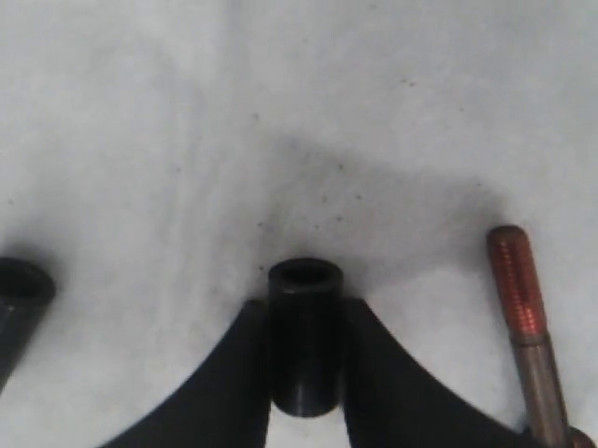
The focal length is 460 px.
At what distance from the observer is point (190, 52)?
105 millimetres

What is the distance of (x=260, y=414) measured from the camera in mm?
91

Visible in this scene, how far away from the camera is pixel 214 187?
11.4 centimetres

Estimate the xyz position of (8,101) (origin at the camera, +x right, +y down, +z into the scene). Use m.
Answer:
(-0.065, -0.023, 0.105)

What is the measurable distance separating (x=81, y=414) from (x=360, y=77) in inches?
4.64

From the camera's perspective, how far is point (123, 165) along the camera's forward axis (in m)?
0.111

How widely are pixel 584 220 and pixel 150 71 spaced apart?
116 millimetres

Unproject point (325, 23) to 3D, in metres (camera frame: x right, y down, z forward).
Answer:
(0.006, -0.041, 0.105)

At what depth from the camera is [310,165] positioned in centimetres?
11.4

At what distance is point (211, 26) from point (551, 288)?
11.2 cm

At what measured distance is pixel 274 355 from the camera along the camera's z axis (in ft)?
0.355

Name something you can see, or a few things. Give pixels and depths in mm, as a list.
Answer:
- black sleeve (306, 356): 104 mm

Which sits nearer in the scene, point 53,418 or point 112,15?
point 112,15

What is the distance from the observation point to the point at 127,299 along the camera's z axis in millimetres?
120

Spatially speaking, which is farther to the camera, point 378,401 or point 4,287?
point 4,287

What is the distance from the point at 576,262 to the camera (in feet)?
0.417

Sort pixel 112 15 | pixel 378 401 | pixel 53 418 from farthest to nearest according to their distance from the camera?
pixel 53 418, pixel 112 15, pixel 378 401

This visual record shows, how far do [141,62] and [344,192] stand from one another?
0.056m
